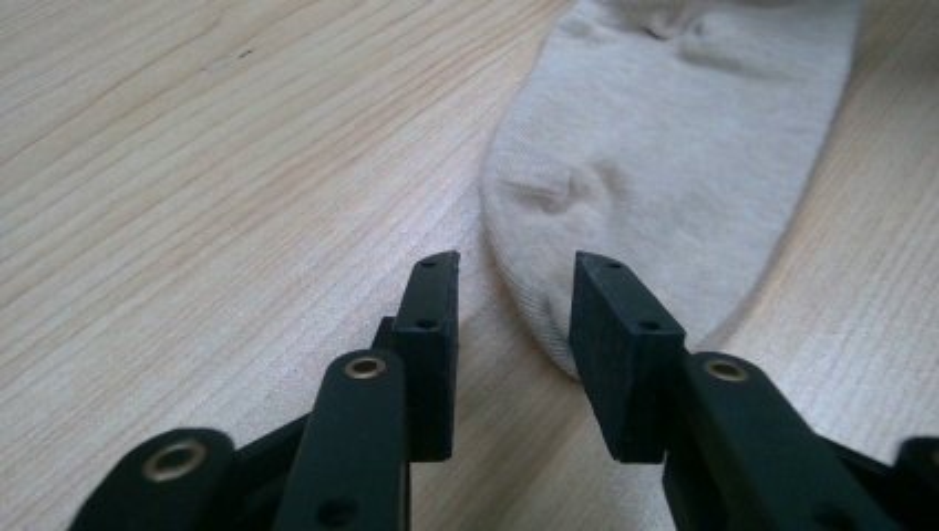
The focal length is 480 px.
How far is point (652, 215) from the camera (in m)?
0.111
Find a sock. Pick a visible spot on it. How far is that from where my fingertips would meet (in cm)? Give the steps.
Where the fingertips would meet: pixel (510, 297), depth ≈ 11.4 cm
Sock: pixel (656, 142), depth ≈ 12.6 cm
Forward = object depth - fingertip depth = 12.6 - 11.4 = 1.2 cm
Right of the fingertips ≈ 3.9 cm
Down from the fingertips ≈ -4.0 cm
Straight-line distance = sqrt(forward^2 + right^2 + down^2) = sqrt(1.2^2 + 3.9^2 + (-4.0)^2) = 5.7 cm
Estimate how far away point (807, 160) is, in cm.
12.5
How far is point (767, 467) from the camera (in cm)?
5.0
